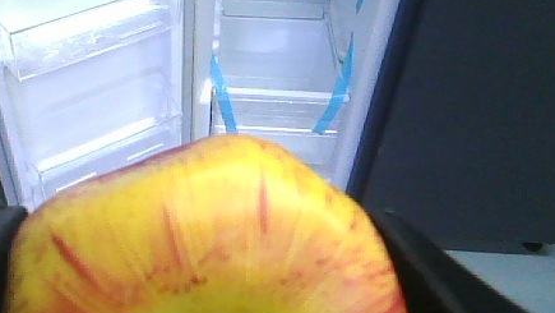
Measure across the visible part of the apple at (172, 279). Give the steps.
Physical size ~ 5.9 cm
Opposite edges: (9, 279), (396, 279)
Size in the image = 396 - 9 = 387 px
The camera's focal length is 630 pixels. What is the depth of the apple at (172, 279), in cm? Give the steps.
Distance = focal length * physical size / size in the image = 630 * 5.9 / 387 = 9.6 cm
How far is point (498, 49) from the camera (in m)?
1.092
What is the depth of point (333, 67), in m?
1.464
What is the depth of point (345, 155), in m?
1.409
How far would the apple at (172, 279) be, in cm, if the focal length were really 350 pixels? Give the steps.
Distance = focal length * physical size / size in the image = 350 * 5.9 / 387 = 5.3 cm
